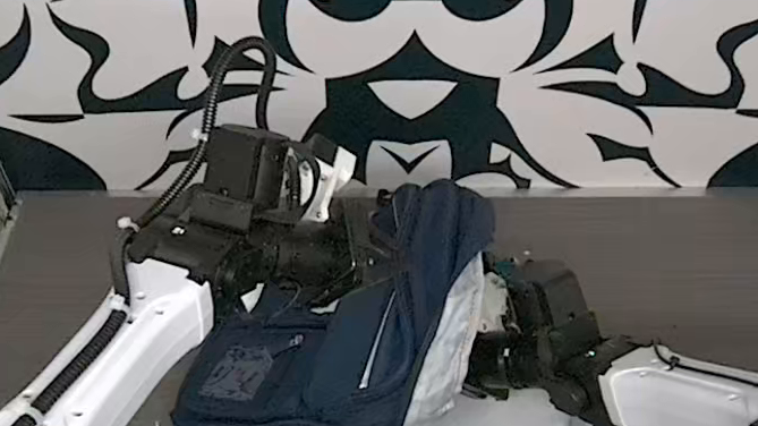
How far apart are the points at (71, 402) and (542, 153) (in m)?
0.896
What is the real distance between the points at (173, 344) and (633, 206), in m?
0.873
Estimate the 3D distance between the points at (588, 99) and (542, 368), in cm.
54.1
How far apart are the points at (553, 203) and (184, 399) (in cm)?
62.0
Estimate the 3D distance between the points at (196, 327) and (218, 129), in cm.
16.6
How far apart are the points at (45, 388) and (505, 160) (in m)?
0.880
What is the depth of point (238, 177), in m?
0.671
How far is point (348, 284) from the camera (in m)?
0.758
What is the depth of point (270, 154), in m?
0.681
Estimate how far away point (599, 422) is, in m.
0.731
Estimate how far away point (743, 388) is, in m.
0.594
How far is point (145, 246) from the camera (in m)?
0.624
